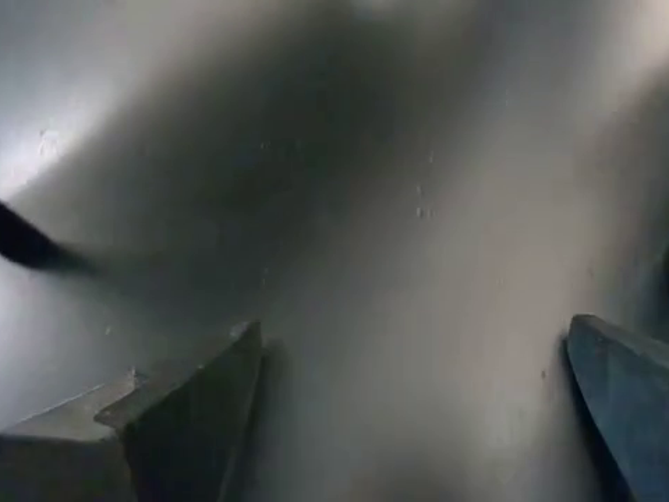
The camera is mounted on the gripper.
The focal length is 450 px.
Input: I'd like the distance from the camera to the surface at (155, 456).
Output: 6.6 centimetres
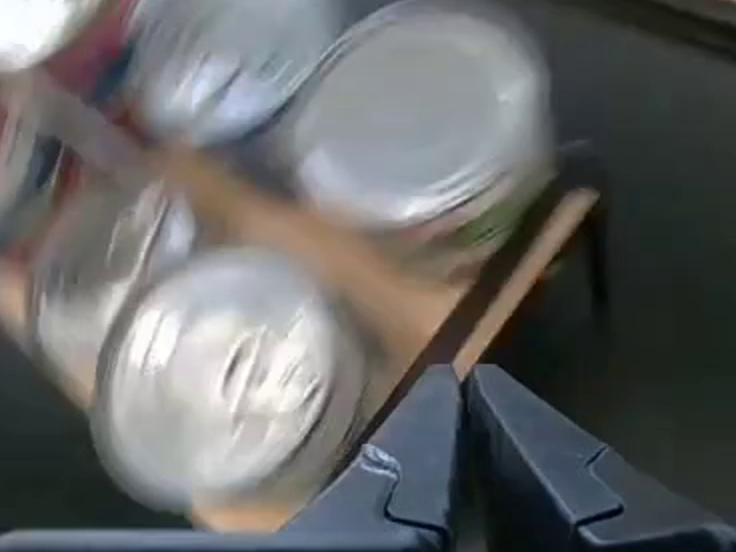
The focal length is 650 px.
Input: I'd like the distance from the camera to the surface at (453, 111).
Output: 21.1 centimetres
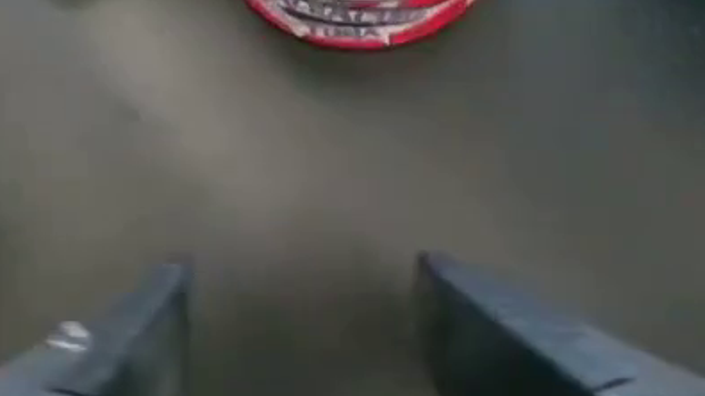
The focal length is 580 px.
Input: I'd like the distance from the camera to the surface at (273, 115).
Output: 16.2 centimetres
